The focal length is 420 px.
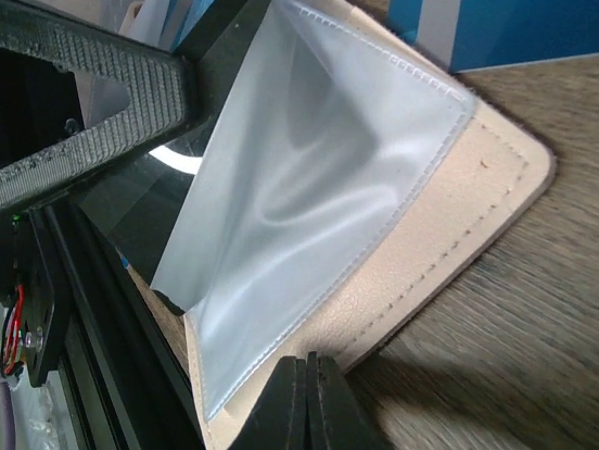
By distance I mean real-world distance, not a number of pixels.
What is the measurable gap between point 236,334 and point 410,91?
7.7cm

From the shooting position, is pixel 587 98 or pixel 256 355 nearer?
pixel 587 98

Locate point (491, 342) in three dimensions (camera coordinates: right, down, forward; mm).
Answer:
(33, 20, 72)

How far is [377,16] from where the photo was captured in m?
0.097

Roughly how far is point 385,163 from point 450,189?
0.016m

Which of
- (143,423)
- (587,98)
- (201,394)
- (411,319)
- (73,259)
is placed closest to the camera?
(587,98)

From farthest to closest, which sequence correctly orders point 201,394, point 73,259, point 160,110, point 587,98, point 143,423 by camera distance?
point 73,259
point 143,423
point 201,394
point 160,110
point 587,98

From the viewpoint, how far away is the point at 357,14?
94mm

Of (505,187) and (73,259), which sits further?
(73,259)

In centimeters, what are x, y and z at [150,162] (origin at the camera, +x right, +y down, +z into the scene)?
(-4.5, -1.9, 12.8)

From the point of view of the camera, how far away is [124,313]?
0.699ft

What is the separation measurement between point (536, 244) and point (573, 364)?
1.9cm

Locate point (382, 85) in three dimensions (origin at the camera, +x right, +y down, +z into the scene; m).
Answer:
(0.018, -0.030, 0.091)

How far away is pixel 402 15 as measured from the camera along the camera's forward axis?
0.299ft

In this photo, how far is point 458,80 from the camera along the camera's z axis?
0.264 ft

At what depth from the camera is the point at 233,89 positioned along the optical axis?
0.114 meters

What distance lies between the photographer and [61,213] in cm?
29.1

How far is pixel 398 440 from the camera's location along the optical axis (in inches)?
3.29

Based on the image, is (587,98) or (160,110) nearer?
(587,98)

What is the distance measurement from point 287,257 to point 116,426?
136mm

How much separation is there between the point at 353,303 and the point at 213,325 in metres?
0.050

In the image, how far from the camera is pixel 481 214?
0.075 m

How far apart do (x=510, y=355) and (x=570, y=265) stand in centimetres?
1.8
